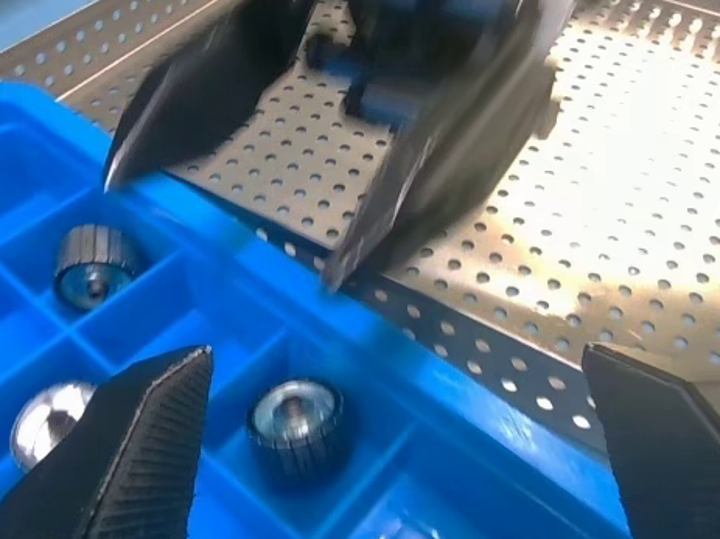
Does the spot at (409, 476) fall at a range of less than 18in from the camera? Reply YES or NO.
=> YES
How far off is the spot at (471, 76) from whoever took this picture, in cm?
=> ~13.9cm
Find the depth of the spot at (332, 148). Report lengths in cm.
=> ~34.5cm
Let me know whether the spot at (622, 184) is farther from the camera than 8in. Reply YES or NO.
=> YES
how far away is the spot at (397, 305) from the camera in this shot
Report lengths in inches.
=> ~10.0in
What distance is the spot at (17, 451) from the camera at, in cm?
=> ~18.6cm
